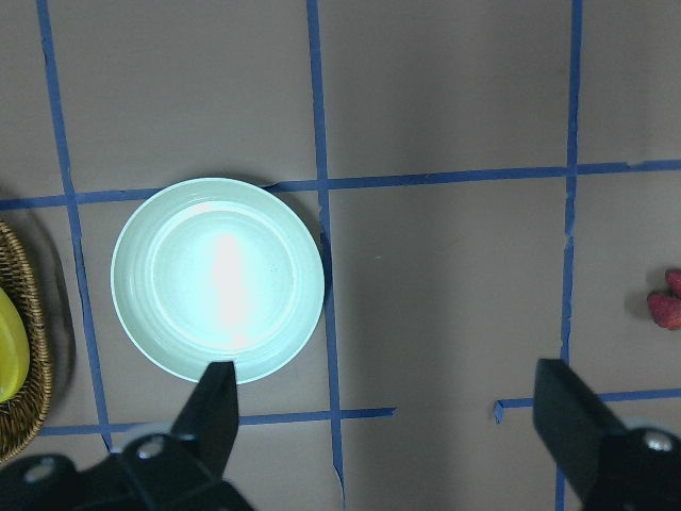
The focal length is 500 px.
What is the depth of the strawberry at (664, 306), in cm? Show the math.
Real size ≈ 3.1 cm
Opposite edges: (664, 295), (664, 327)
Size in pixels = 327 − 295 = 32 px
Distance = focal length × real size ÷ size in pixels = 500 × 3.1 ÷ 32 = 48.4 cm
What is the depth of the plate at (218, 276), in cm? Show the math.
Real size ≈ 19.8 cm
Opposite edges: (110, 275), (324, 284)
Size in pixels = √((324 − 110)² + (284 − 275)²) = 214 px
Distance = focal length × real size ÷ size in pixels = 500 × 19.8 ÷ 214 = 46.3 cm
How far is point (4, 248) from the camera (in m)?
0.455
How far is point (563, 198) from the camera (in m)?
0.482
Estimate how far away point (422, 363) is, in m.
0.509
